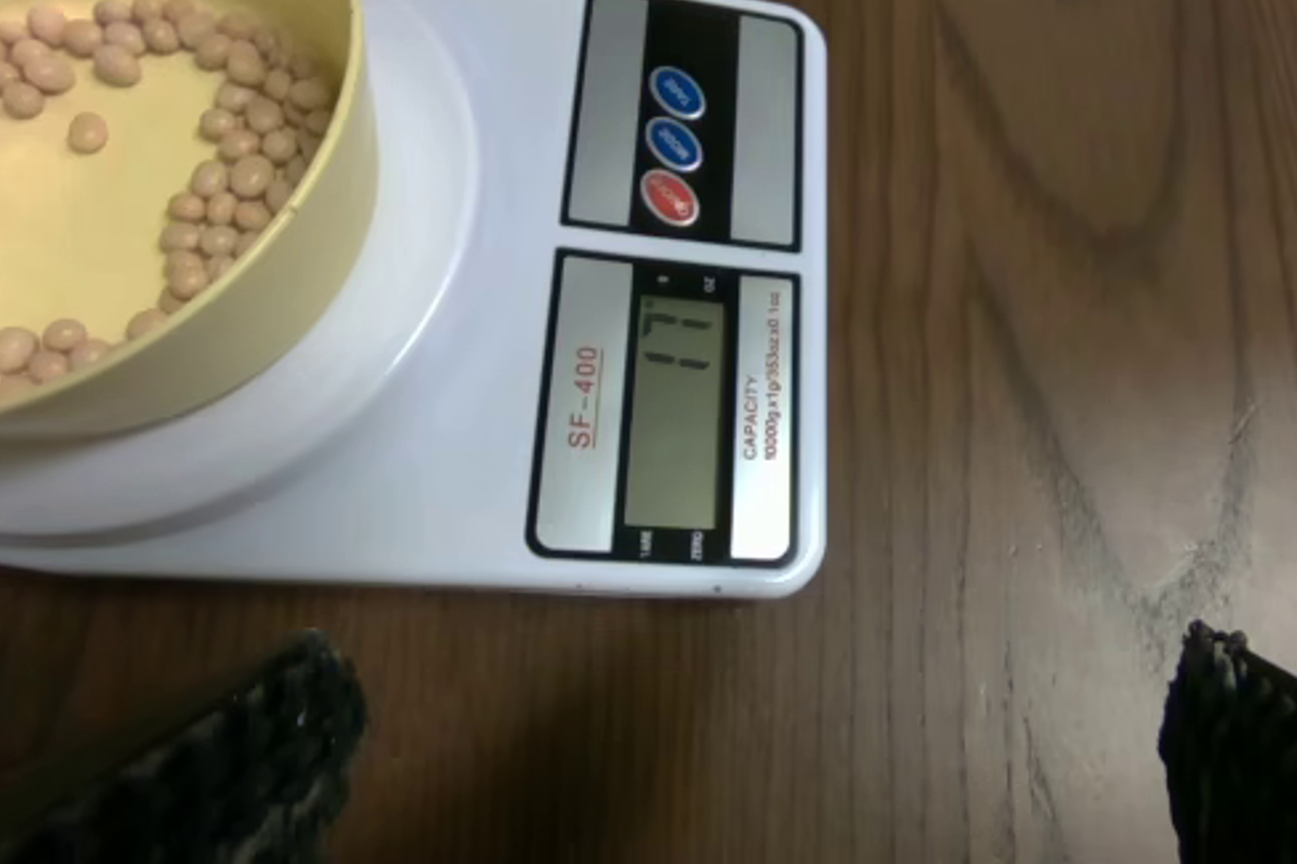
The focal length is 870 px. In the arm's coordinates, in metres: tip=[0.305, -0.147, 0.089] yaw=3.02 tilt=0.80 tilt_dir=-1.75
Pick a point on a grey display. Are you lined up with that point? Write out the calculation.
Grey display: pixel (679, 323)
Where the gripper would land, going straight down: (742, 693)
Error right in the image ≈ -0.016 m
Error up in the image ≈ 0.078 m
Image right, in the arm's axes = (cos(yaw), sin(yaw)) = (cos(3.02), sin(3.02)) = (-0.993, 0.121)
Image up, in the arm's axes = (-sin(yaw), cos(yaw)) = (-0.121, -0.993)
Move = error right · image right + error up · image up = -0.016 · (-0.993, 0.121) + 0.078 · (-0.121, -0.993) = (0.006, -0.079) m
Goal = tip + move = (0.305, -0.147) + (0.006, -0.079) = (0.311, -0.226) m
Distance to move = √(0.006² + (-0.079)²) = 0.079 m
Lined up (within 0.02 m)? 0.079 ≥ 0.02, so no
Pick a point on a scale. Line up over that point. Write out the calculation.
Scale: pixel (532, 424)
Where the gripper would land, going straight down: (742, 693)
Error right in the image ≈ -0.045 m
Error up in the image ≈ 0.053 m
Image right, in the arm's axes = (cos(yaw), sin(yaw)) = (cos(3.02), sin(3.02)) = (-0.993, 0.121)
Image up, in the arm's axes = (-sin(yaw), cos(yaw)) = (-0.121, -0.993)
Move = error right · image right + error up · image up = -0.045 · (-0.993, 0.121) + 0.053 · (-0.121, -0.993) = (0.038, -0.058) m
Goal = tip + move = (0.305, -0.147) + (0.038, -0.058) = (0.343, -0.205) m
Distance to move = √(0.038² + (-0.058)²) = 0.069 m
Lined up before moving (within 0.02 m)? 0.069 ≥ 0.02, so no
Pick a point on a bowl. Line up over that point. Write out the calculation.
Bowl: pixel (54, 256)
Where the gripper would land, going straight down: (742, 693)
Error right in the image ≈ -0.132 m
Error up in the image ≈ 0.077 m
Image right, in the arm's axes = (cos(yaw), sin(yaw)) = (cos(3.02), sin(3.02)) = (-0.993, 0.121)
Image up, in the arm's axes = (-sin(yaw), cos(yaw)) = (-0.121, -0.993)
Move = error right · image right + error up · image up = -0.132 · (-0.993, 0.121) + 0.077 · (-0.121, -0.993) = (0.122, -0.092) m
Goal = tip + move = (0.305, -0.147) + (0.122, -0.092) = (0.427, -0.239) m
Distance to move = √(0.122² + (-0.092)²) = 0.153 m
Lined up before moving (within 0.02 m)? 0.153 ≥ 0.02, so no
